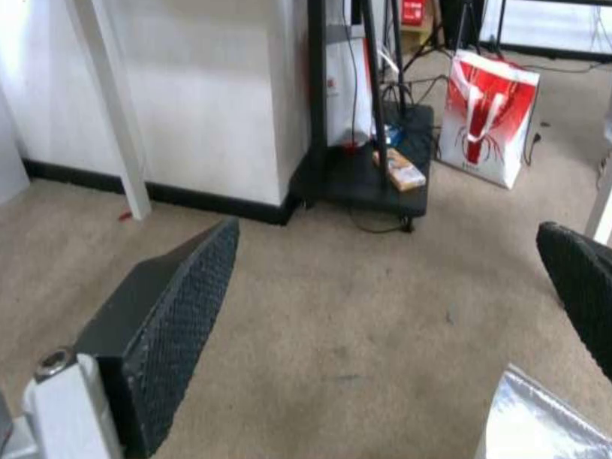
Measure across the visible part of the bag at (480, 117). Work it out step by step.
Actual size ≈ 27.9 cm
Endpoints: (445, 110), (527, 128)
Size in the image = √((527 - 445)² + (128 - 110)²) = 84 px
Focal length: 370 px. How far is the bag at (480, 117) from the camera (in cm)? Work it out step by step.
Distance from the camera = focal length · actual size / size in the image = 370 · 27.9 / 84 = 122.9 cm
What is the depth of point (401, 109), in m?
1.491
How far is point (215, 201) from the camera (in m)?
1.110
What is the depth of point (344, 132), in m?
1.169
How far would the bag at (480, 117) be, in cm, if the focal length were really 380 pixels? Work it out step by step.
Distance from the camera = focal length · actual size / size in the image = 380 · 27.9 / 84 = 126.2 cm
